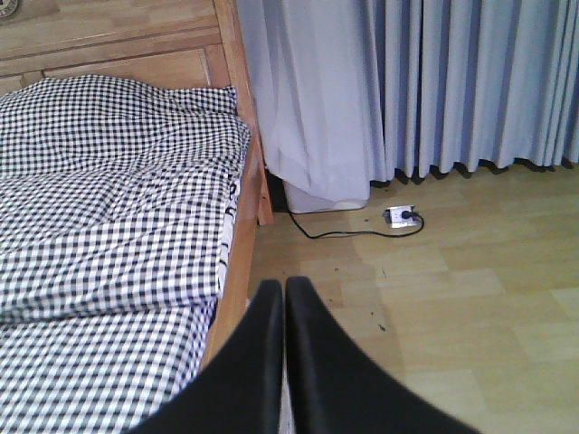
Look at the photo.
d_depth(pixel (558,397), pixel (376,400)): 0.99 meters
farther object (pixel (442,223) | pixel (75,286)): pixel (442,223)
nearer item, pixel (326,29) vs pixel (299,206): pixel (326,29)
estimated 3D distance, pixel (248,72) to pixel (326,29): 0.31 meters
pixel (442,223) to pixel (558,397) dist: 0.74 meters
